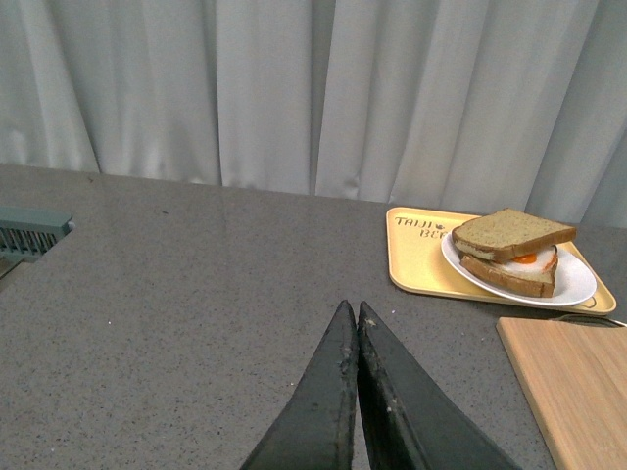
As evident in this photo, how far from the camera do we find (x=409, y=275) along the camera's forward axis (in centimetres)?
56.3

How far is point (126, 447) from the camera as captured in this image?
333mm

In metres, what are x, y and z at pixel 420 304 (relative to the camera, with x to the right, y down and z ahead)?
(0.142, 0.084, 0.517)

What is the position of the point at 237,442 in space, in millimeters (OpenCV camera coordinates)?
(-67, 178, 344)

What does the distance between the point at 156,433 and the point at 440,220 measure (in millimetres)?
557

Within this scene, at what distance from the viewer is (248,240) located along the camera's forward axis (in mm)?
619

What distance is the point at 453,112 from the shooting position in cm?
64.1

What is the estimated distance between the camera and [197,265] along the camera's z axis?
0.56m

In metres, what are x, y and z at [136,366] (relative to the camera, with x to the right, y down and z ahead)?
(-0.183, 0.131, 0.404)

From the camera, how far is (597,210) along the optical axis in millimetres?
735

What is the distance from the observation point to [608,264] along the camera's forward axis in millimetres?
632

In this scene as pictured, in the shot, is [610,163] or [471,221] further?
[610,163]

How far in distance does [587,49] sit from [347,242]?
1.560 feet

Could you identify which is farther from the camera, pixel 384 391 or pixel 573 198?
pixel 573 198

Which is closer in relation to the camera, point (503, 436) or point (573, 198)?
point (503, 436)

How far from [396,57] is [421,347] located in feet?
1.46

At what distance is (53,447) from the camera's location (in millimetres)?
329

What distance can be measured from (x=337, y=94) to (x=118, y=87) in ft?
1.29

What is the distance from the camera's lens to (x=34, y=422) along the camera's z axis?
0.35 m

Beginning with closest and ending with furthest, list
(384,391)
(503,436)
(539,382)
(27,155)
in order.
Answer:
(384,391)
(503,436)
(539,382)
(27,155)

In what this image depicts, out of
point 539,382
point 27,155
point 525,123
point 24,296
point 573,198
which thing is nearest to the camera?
point 539,382

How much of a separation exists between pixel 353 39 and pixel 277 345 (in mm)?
468

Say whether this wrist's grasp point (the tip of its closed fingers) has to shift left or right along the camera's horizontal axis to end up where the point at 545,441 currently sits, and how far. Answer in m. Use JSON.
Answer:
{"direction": "right", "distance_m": 0.206}

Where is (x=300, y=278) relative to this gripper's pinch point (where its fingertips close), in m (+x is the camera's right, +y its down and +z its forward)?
(-0.028, 0.035, 0.444)

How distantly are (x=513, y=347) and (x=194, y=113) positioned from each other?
0.62 m

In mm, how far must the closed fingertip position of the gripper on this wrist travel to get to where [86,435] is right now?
351

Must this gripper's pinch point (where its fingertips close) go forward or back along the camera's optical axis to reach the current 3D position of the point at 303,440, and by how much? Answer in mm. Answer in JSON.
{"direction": "back", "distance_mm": 44}
